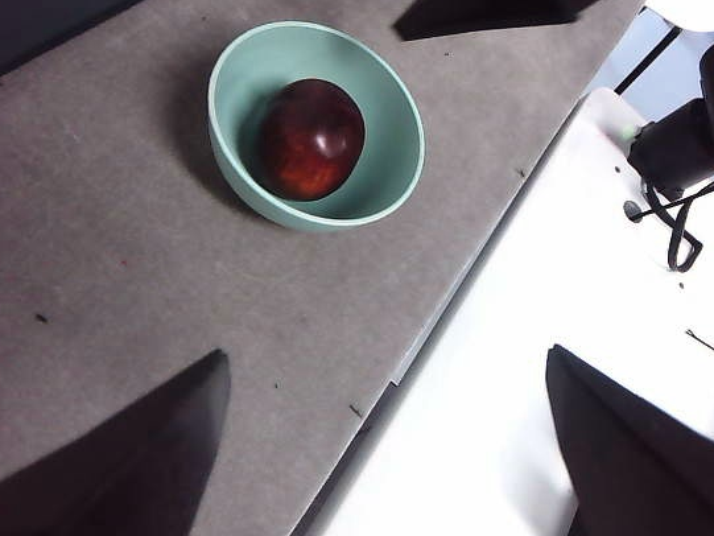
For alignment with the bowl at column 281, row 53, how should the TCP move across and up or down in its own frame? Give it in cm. left 6.3 cm, then up 4.0 cm
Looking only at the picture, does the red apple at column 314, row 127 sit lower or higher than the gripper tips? higher
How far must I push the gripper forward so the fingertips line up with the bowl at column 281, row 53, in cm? roughly 24.7 cm
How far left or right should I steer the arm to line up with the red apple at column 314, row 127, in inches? left 1.6 in
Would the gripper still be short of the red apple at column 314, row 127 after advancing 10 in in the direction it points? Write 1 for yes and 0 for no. 0
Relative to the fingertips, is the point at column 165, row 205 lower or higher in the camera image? higher
